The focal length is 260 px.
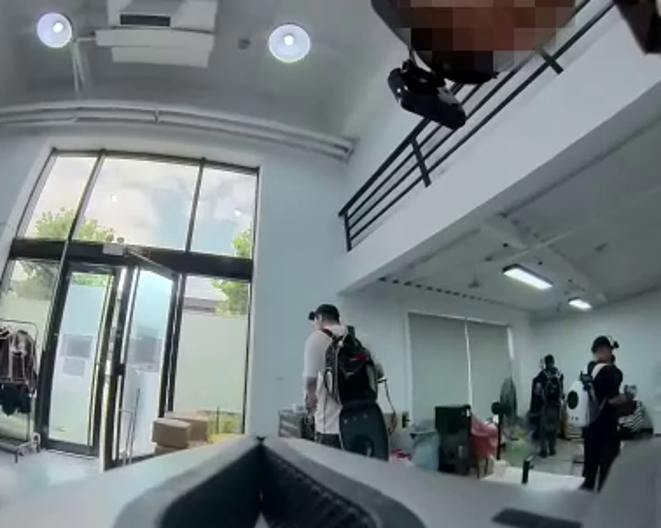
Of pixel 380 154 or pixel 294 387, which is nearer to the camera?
pixel 294 387

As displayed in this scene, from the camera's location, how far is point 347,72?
4055mm

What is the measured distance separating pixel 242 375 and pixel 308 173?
323.6 centimetres

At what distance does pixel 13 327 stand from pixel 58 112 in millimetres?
3281

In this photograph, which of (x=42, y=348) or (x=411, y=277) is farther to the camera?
(x=411, y=277)

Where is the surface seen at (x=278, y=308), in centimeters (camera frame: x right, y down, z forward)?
(-63.0, 55.2, 320.6)

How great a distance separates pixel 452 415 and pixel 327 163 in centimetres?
435.3

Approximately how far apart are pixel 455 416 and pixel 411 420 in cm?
62.6

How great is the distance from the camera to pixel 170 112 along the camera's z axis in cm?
319.0

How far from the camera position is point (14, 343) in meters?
1.403

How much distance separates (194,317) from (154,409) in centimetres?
125.1

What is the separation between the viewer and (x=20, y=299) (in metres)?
1.873

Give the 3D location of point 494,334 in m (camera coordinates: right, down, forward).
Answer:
(3.384, 1.311, 5.144)

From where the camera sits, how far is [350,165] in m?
4.449

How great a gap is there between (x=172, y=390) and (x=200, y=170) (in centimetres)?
327.8

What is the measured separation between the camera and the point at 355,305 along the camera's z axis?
3.719 meters

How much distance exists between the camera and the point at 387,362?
3.617 meters

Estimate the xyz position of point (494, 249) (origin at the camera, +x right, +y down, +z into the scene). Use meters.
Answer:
(1.915, -0.211, 3.057)

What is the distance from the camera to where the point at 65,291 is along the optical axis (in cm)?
223.8

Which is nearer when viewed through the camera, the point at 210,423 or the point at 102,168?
the point at 210,423

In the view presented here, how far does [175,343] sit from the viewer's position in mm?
2673
